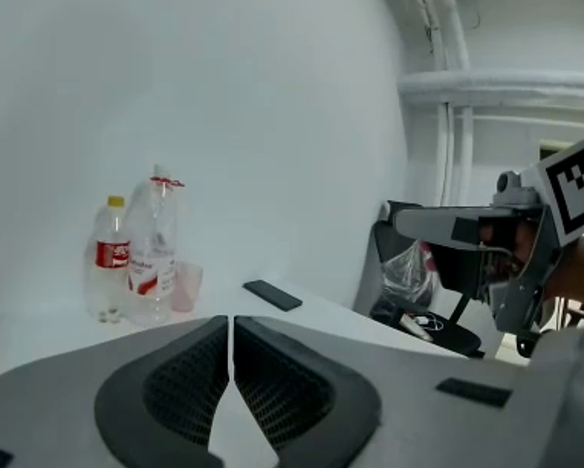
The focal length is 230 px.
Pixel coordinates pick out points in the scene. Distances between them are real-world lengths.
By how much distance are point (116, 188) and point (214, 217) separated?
24.2 cm

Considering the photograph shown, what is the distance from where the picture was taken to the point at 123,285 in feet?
1.139

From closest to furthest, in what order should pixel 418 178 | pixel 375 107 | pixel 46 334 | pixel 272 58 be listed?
1. pixel 46 334
2. pixel 272 58
3. pixel 375 107
4. pixel 418 178

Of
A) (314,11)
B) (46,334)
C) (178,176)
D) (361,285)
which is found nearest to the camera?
(46,334)

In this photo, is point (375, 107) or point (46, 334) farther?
point (375, 107)

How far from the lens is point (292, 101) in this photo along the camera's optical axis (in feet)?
2.157

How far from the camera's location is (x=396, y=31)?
1.579 metres

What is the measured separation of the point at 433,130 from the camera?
1.893 metres

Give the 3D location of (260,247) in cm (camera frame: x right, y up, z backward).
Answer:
(-9.3, -4.0, -69.6)

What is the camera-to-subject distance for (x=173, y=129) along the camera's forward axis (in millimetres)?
386

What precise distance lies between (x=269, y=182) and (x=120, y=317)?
0.512 meters

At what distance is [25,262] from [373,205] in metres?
1.568

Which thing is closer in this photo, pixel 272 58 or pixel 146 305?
pixel 146 305

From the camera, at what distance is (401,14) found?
1.713 metres

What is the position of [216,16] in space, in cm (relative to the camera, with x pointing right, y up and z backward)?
(-14.6, 50.8, -37.9)

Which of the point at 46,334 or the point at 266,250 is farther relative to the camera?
the point at 266,250

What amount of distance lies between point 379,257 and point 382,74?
1.171m

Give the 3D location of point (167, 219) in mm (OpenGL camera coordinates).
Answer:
(-252, 26, -424)

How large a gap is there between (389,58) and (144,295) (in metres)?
1.983

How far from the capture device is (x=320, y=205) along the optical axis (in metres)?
0.917

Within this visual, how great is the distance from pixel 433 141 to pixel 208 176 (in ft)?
7.045

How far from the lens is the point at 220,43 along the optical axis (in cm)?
41.1

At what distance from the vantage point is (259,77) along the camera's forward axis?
0.528m
